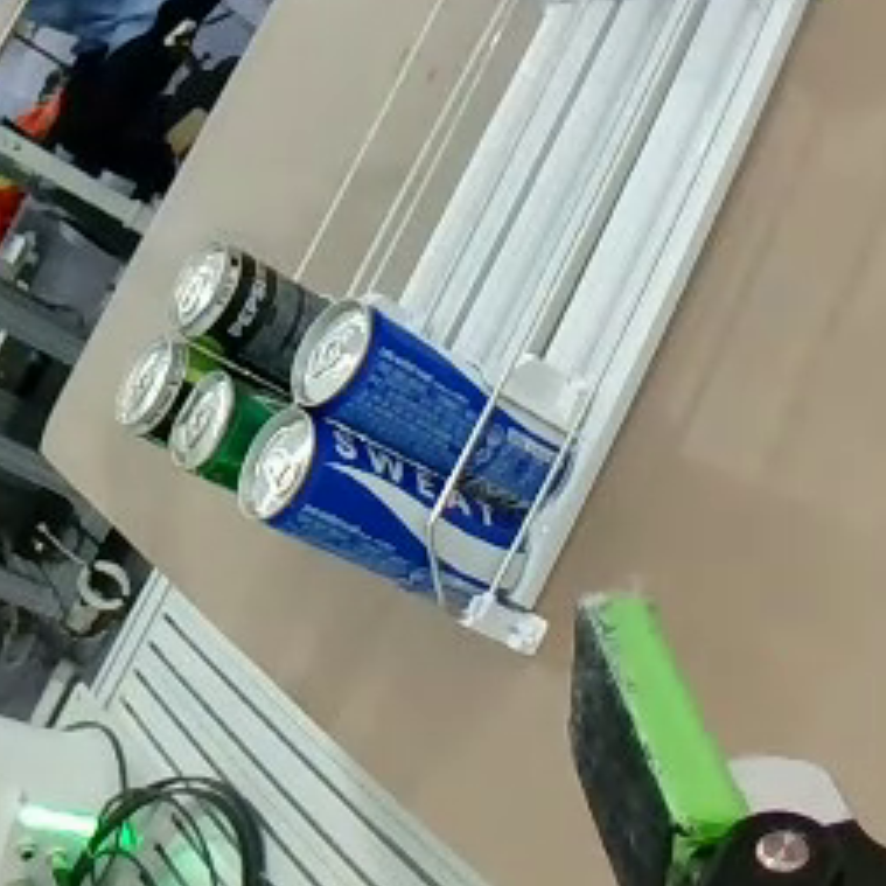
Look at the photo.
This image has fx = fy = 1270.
If I want a cropped picture showing the blue Pocari Sweat can at 369,372 without the green can at 222,414, should I cut from the right or left side?
left

In the camera view, does sliding the green can at 222,414 toward the blue Pocari Sweat can at 369,372 mean moving it right or left?
right

